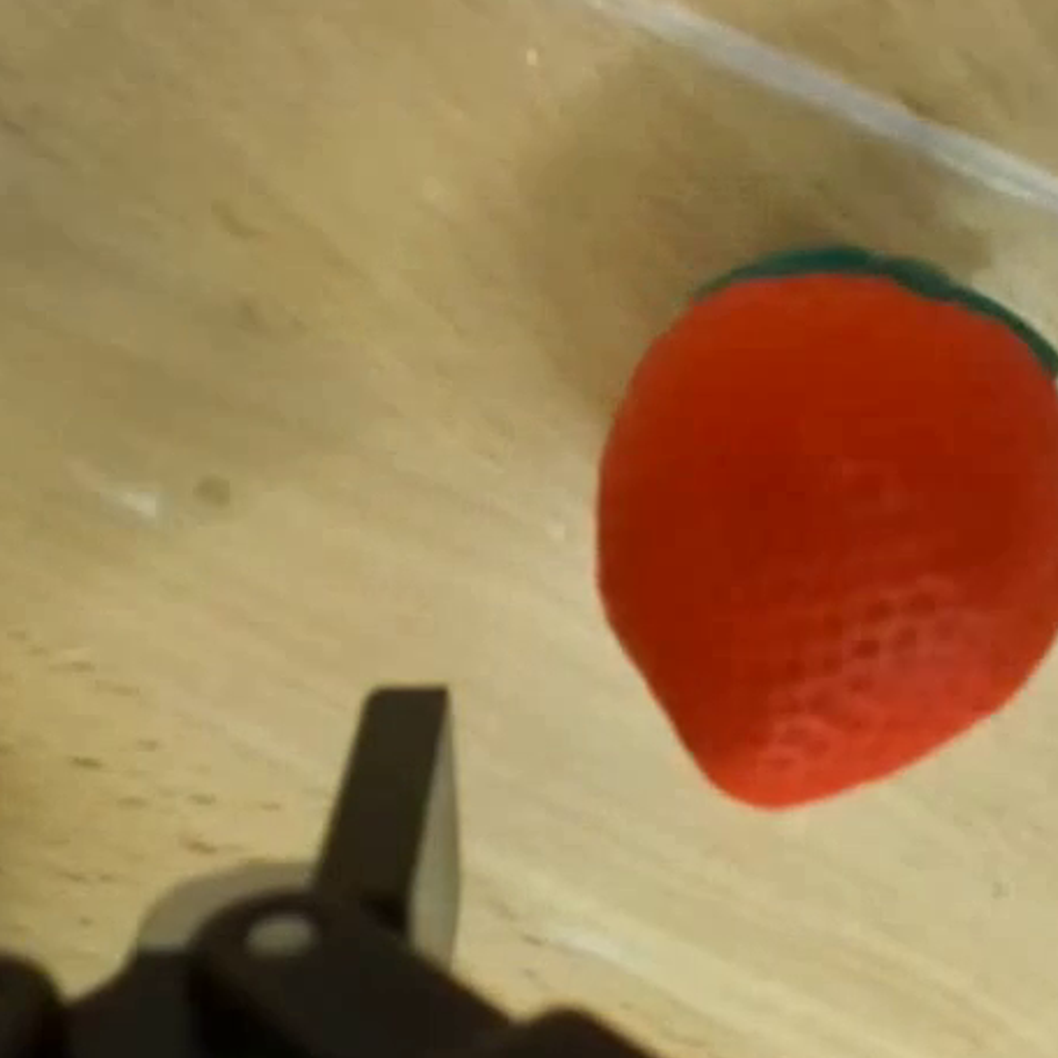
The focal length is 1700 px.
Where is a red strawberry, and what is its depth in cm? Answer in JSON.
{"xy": [848, 495], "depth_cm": 14.2}
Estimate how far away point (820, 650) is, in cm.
14.4
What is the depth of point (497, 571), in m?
0.19
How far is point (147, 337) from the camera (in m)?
0.17
